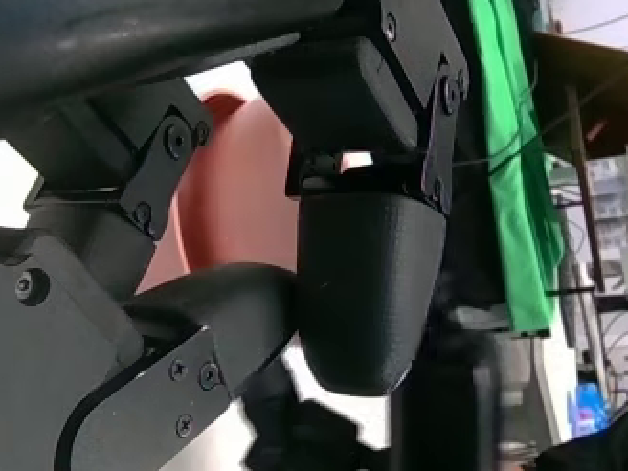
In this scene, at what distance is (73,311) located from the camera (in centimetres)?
9.2

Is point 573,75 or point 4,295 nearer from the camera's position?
point 4,295

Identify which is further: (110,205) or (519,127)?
(519,127)

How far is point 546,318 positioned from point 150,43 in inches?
44.63

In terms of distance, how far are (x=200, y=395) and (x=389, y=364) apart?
0.04 m

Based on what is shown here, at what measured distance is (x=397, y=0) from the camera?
122mm

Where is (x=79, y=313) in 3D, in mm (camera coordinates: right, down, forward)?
(-28, 9, 93)

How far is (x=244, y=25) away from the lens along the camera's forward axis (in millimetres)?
83

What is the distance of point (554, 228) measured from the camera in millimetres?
1247

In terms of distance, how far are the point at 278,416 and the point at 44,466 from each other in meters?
0.19

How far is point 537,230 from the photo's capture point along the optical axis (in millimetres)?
1161

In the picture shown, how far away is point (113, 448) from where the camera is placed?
0.10m

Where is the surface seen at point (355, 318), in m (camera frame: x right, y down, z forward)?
(0.007, 0.014, 0.131)

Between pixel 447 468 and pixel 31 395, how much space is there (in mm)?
195

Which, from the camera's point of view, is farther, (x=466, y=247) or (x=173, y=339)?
(x=466, y=247)

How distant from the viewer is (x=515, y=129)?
3.568 ft

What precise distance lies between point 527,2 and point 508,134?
1.352 feet

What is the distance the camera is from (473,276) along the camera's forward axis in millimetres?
1142

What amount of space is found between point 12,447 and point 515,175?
1.04 meters

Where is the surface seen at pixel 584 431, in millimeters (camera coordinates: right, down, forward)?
(556, 403, 1538)

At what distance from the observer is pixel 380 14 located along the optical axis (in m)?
0.12

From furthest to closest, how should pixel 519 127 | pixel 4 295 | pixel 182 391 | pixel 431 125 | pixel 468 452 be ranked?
pixel 519 127 > pixel 468 452 > pixel 431 125 > pixel 182 391 > pixel 4 295

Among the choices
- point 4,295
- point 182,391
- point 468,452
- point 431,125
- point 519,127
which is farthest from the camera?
point 519,127
